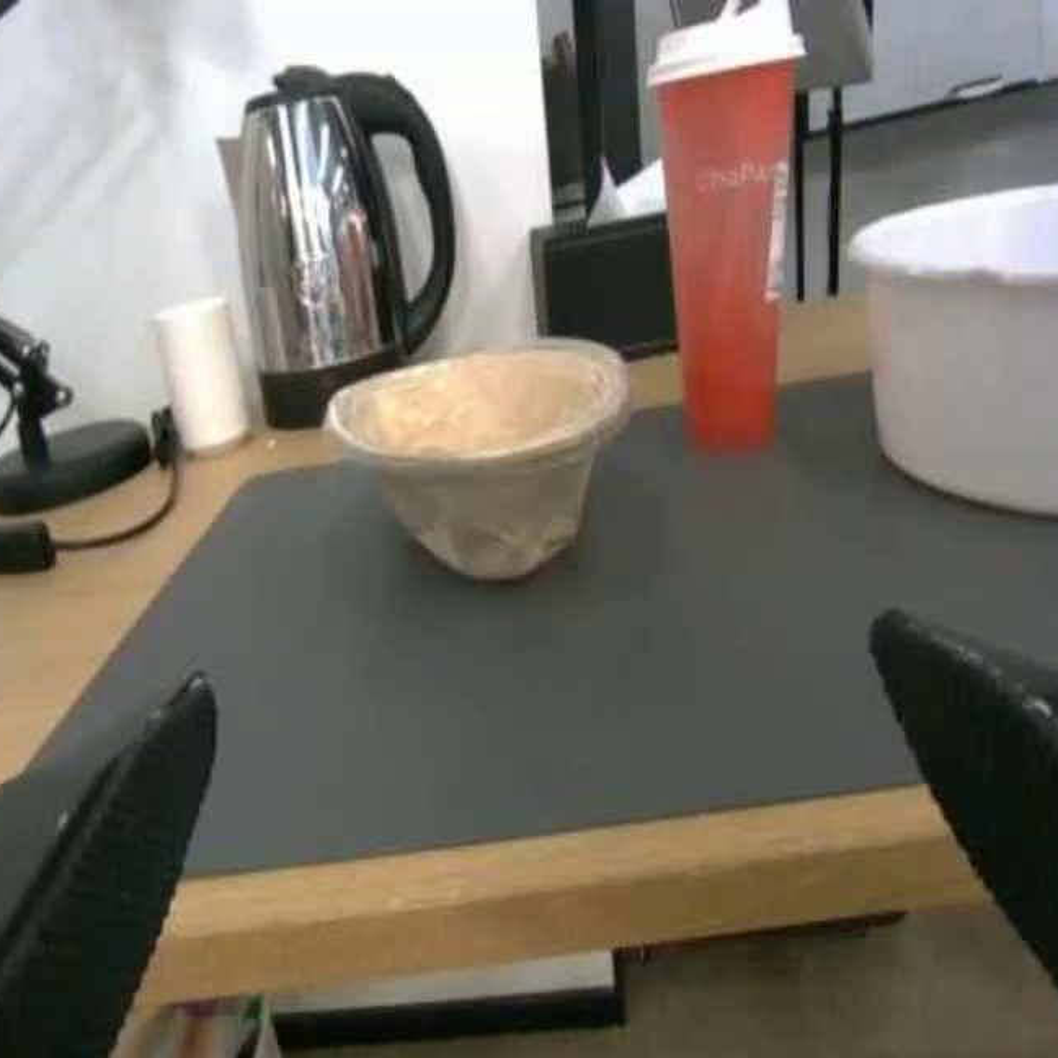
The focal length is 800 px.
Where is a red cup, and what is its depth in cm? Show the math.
Location: (727, 120)
Edge pixels: (671, 251), (782, 251)
Size in pixels = 782 - 671 = 111 px
Real size ≈ 6.5 cm
Distance = focal length * real size / size in pixels = 800 * 6.5 / 111 = 46.8 cm
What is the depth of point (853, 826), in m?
0.25
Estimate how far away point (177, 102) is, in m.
0.83
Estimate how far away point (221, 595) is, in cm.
45.6
